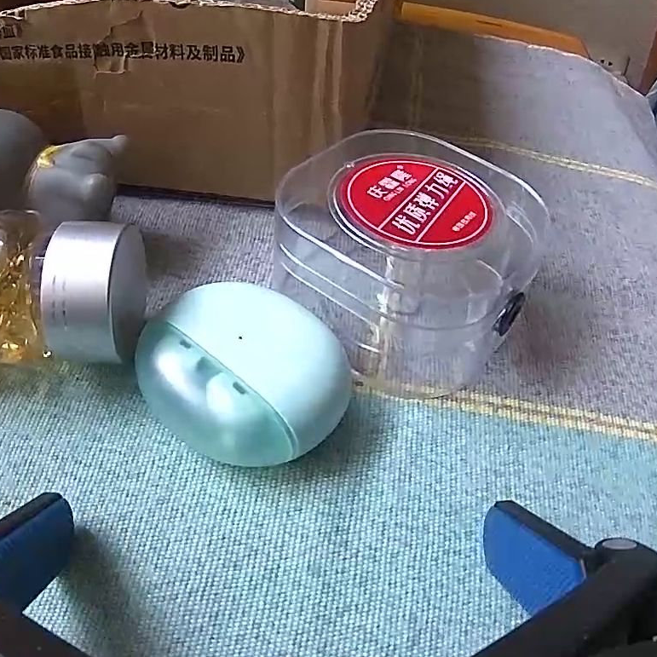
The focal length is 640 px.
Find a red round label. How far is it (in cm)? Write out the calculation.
Position in the image: (408, 201)
Endpoints: (336, 186), (492, 217)
Apparent size = √((492 - 336)² + (217 - 186)²) = 159 px
Actual size ≈ 4.6 cm
Distance = focal length × actual size / apparent size = 640 × 4.6 / 159 = 18.5 cm
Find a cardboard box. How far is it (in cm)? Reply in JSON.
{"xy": [223, 93], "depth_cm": 19.4}
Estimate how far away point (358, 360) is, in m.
0.180
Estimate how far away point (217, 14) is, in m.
0.174
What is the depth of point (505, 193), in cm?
18.0
